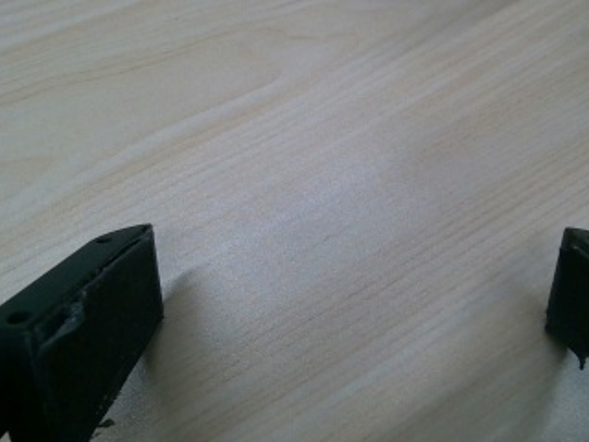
In this picture, how far from the camera is pixel (545, 131), in cm?
Answer: 12.4
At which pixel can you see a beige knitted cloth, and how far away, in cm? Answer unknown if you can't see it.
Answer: unknown
Any wooden table in view? Yes or no?
Answer: yes
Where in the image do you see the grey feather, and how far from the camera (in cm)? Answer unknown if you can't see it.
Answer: unknown
